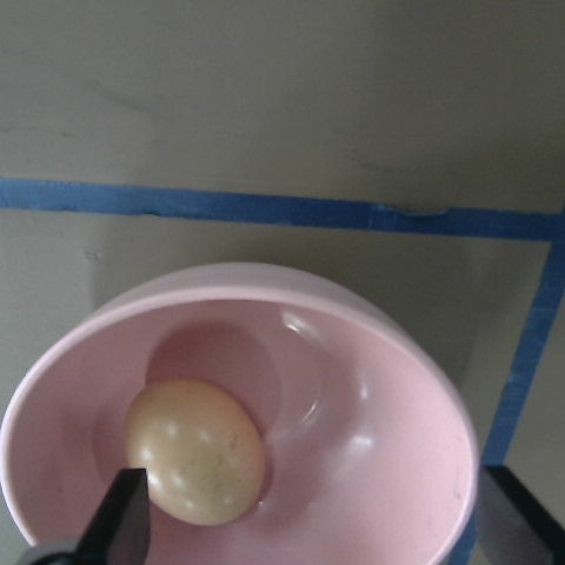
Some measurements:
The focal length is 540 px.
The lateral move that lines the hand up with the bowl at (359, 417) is 2.0 centimetres right.
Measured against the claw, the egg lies left.
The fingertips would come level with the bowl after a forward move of 3.0 centimetres.
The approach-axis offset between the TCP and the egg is 2.0 centimetres.
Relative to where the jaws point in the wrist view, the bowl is 0.8 centimetres up.
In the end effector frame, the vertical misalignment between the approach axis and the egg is 0.6 centimetres up.
